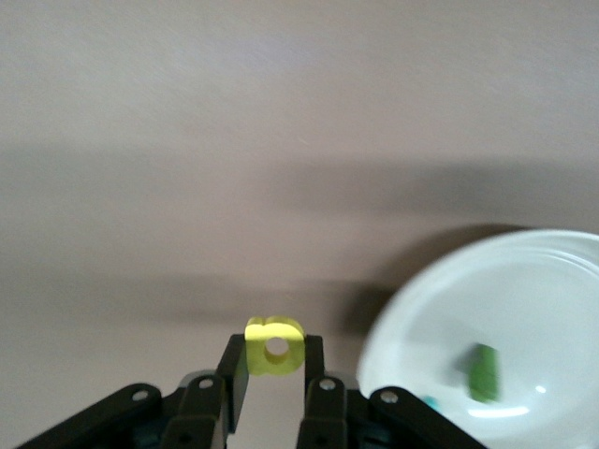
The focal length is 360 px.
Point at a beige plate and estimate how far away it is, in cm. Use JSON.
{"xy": [524, 299], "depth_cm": 22.2}
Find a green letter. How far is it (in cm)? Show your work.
Pixel: (484, 373)
Endpoints: (483, 345), (483, 401)
Size in pixels = 401 − 345 = 56 px
True size ≈ 3.4 cm
Distance = focal length × true size ÷ size in pixels = 360 × 3.4 ÷ 56 = 21.9 cm
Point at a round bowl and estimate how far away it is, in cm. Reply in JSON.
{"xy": [430, 346], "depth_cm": 23.4}
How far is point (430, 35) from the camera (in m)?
0.19
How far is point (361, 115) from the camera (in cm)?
20.0
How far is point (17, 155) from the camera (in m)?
0.21
